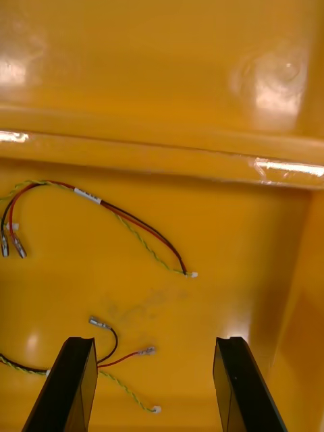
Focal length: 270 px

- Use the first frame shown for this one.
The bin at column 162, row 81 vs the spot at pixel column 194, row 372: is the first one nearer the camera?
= Yes
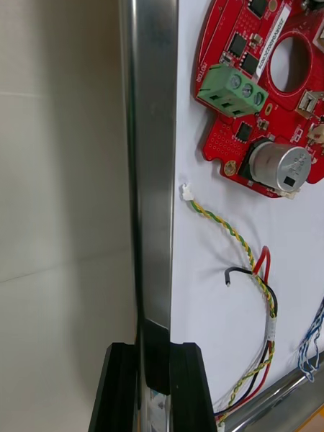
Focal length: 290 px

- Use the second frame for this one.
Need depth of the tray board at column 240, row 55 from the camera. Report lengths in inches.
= 4.8
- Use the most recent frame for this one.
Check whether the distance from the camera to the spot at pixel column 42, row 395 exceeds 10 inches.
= No
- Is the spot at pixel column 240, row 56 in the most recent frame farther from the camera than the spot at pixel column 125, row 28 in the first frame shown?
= No
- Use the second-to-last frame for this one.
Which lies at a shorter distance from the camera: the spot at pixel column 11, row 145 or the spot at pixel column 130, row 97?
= spot at pixel column 11, row 145
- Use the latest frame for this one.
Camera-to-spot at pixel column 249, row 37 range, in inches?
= 4.7
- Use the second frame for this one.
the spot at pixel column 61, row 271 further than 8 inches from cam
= No
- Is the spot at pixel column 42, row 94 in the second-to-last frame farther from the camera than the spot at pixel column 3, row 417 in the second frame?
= Yes
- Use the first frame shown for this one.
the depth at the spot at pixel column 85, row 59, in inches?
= 7.9
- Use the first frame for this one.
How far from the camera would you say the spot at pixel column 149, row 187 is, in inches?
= 8.8
